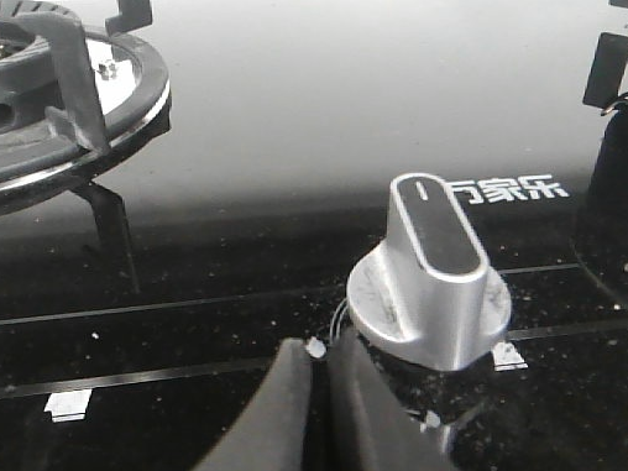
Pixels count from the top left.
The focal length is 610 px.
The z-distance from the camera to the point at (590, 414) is 15.0 centimeters.
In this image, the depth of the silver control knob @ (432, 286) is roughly 13.5 centimeters.
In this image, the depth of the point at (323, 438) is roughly 11.4 centimeters.
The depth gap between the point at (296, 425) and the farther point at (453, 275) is 5.0 centimeters.
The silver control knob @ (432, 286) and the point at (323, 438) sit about 4.1 centimeters from each other.
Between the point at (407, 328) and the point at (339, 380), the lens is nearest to the point at (339, 380).
